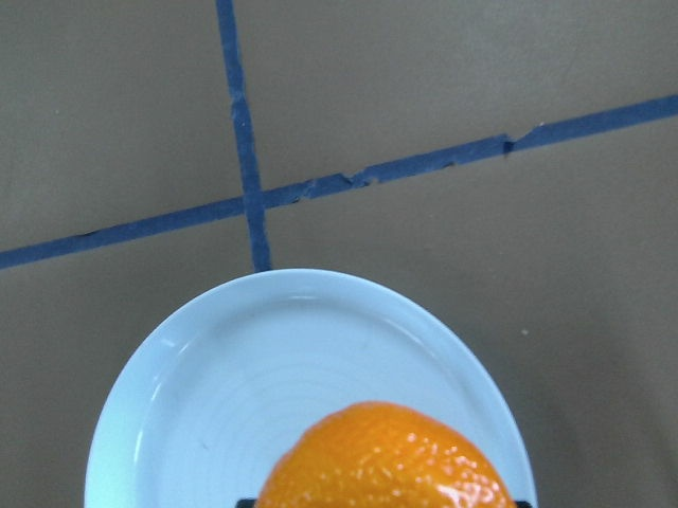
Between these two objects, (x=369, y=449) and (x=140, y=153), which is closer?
(x=369, y=449)

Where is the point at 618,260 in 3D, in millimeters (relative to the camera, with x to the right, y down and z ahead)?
(119, 4, 209)

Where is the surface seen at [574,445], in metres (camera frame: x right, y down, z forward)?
(0.095, 0.078, 0.198)

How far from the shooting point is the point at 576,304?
0.21m

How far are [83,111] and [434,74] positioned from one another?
0.658ft

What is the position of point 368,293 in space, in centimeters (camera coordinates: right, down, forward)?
(1.2, 1.8, 21.1)

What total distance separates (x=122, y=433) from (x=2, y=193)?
0.16 meters

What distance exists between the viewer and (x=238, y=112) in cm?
26.2

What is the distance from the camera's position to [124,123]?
0.28 m

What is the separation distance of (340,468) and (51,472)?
19.9cm

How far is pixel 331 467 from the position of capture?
12.1 centimetres

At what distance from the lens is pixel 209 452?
0.743 feet

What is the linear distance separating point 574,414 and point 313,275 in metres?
0.12

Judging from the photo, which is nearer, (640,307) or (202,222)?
(640,307)

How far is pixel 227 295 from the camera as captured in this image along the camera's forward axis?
0.738 ft

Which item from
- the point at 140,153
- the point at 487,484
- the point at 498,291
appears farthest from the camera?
the point at 140,153

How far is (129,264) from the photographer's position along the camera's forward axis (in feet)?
0.85

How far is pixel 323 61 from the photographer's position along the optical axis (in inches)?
10.13

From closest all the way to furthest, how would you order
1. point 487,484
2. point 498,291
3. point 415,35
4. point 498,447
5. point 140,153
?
point 487,484
point 498,447
point 498,291
point 415,35
point 140,153

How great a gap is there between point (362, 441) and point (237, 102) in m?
0.20

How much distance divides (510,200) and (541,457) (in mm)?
110

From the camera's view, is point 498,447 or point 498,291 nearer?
point 498,447

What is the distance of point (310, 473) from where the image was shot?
122mm
